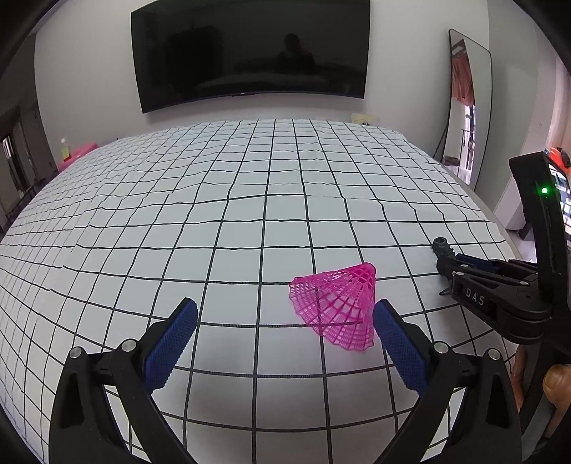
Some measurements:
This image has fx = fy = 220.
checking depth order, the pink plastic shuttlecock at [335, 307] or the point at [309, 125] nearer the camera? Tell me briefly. The closer one is the pink plastic shuttlecock at [335, 307].
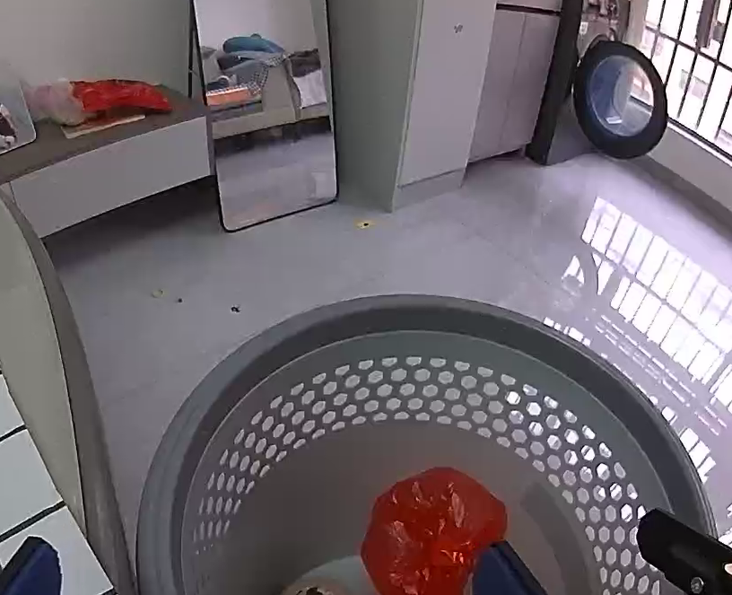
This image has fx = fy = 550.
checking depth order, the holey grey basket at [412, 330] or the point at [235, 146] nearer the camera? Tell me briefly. The closer one is the holey grey basket at [412, 330].
